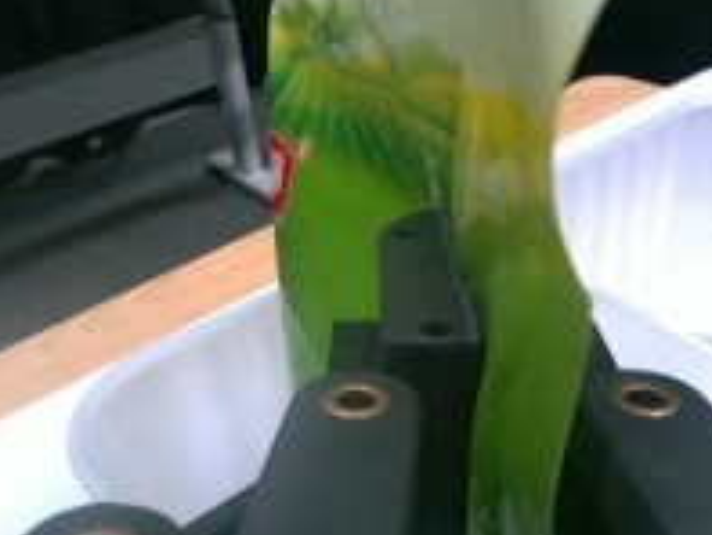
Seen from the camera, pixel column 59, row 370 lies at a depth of 13 inches.
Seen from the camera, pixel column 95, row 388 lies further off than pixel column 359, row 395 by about 3 inches.
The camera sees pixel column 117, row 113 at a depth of 67 inches.
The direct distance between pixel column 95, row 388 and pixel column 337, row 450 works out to 4 inches.
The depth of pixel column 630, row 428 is 3 inches.
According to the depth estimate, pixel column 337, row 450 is 3 inches from the camera.
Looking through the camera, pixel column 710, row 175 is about 10 inches away.
